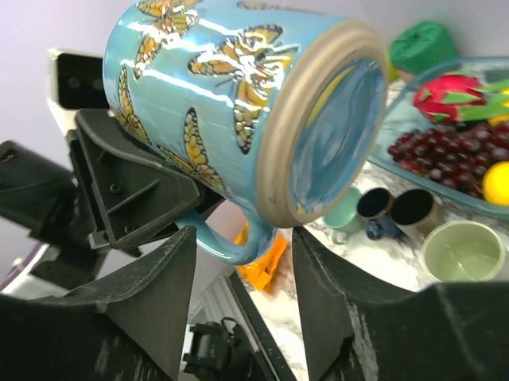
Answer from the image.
Query: Measured horizontally, which is nearer the right border of the photo: the light green mug at pixel (464, 250) or the handle at pixel (212, 242)?
Result: the light green mug
Query: Suppose the robot picks up the handle at pixel (212, 242), then the light green mug at pixel (464, 250). Which way does its hand move between the picks, right or left?
Result: right
Query: Suppose a person claims the light green mug at pixel (464, 250) is closer to the lens than the handle at pixel (212, 242). Is that person wrong or right?
Result: wrong
